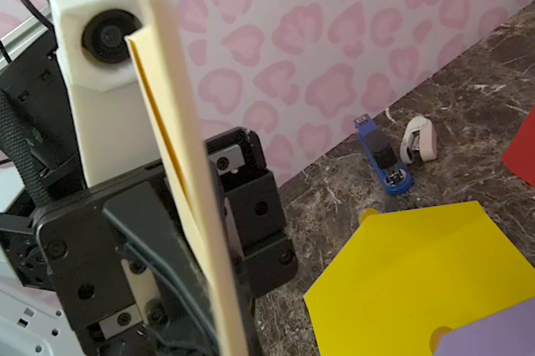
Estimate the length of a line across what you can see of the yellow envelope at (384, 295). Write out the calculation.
True size ≈ 21.9 cm
Opposite edges: (315, 335), (499, 230)
Size in pixels = √((499 - 315)² + (335 - 230)²) = 212 px
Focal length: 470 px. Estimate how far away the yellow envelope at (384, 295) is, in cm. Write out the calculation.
Distance from the camera = focal length × true size / size in pixels = 470 × 21.9 / 212 = 48.6 cm
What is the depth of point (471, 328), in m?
0.382
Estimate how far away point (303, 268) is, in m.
0.594
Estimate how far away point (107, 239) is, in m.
0.184
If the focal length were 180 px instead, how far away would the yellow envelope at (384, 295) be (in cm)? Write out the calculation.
Distance from the camera = focal length × true size / size in pixels = 180 × 21.9 / 212 = 18.6 cm
